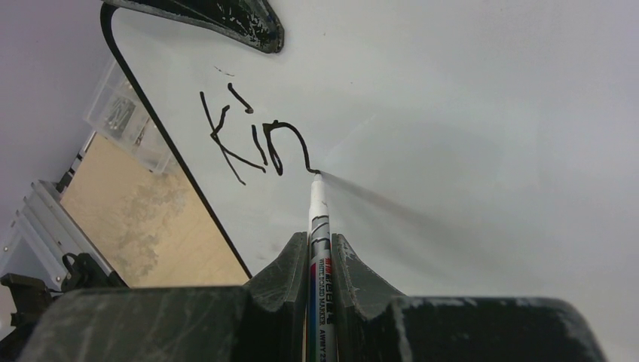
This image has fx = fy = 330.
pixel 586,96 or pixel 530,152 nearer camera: pixel 586,96
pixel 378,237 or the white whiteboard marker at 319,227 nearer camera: the white whiteboard marker at 319,227
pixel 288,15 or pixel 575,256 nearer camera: pixel 288,15
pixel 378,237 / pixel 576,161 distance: 4.4 inches
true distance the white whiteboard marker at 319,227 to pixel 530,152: 4.0 inches
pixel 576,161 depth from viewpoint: 5.8 inches
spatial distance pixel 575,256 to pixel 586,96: 3.9 inches
